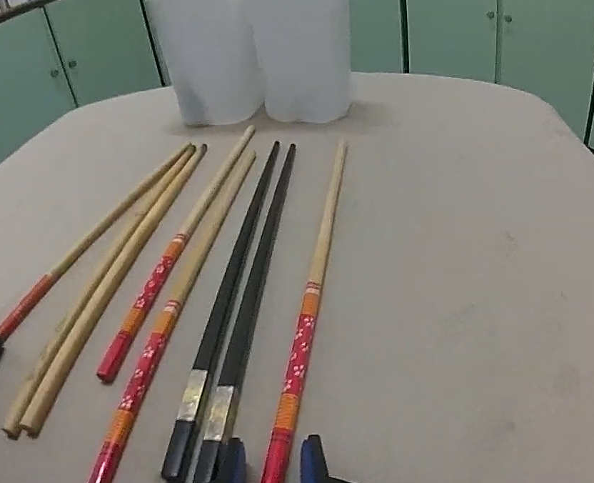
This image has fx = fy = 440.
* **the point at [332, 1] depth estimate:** 27.7cm
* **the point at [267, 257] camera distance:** 19.8cm
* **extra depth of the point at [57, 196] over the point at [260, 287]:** 11.8cm
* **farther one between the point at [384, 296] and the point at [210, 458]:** the point at [384, 296]
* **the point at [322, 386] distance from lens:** 13.8cm
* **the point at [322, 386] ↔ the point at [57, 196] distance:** 26.3cm
